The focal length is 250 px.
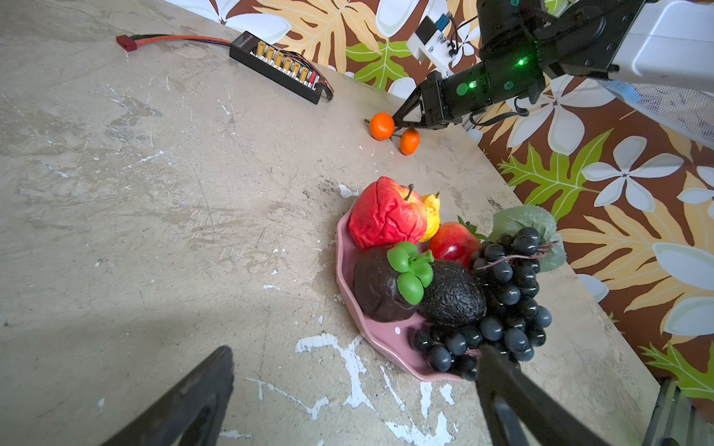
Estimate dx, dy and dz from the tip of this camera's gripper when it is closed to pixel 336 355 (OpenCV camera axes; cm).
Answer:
(-1.5, 5.1, 10.5)

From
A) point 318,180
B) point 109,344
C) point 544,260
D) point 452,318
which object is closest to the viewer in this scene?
point 109,344

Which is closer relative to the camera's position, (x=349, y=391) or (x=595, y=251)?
(x=349, y=391)

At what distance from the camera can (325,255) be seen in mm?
250

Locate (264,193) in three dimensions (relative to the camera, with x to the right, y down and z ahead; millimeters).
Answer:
(-92, -26, 254)

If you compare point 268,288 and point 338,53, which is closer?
point 268,288

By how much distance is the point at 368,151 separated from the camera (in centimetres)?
40.7

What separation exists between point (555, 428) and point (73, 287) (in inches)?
9.15

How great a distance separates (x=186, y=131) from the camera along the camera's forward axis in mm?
251

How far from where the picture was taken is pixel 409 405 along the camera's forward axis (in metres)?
0.21

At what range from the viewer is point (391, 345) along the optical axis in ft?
0.71

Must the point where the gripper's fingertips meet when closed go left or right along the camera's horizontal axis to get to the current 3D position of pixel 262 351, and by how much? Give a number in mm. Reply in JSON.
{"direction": "left", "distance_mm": 65}

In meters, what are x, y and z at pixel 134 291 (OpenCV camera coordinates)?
(-0.141, 0.043, 0.160)

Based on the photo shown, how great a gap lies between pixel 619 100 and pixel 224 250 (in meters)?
0.83

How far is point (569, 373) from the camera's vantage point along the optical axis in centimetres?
34.0

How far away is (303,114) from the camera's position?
373 mm

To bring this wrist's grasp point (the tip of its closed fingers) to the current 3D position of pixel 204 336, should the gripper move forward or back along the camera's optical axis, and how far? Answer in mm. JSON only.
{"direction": "forward", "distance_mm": 70}

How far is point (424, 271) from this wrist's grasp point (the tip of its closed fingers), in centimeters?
11.8

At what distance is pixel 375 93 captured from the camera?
0.57m

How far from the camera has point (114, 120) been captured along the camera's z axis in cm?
21.9

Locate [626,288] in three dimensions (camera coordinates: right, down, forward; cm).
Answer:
(58.9, 13.8, 54.3)

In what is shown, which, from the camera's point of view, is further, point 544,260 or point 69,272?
point 544,260

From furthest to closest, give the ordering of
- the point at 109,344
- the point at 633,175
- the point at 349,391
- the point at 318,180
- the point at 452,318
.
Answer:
1. the point at 633,175
2. the point at 318,180
3. the point at 452,318
4. the point at 349,391
5. the point at 109,344

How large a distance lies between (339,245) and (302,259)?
0.04 m

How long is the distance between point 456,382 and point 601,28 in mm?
352

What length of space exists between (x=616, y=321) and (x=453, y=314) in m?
0.61

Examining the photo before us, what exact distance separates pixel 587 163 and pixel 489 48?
1.543 feet
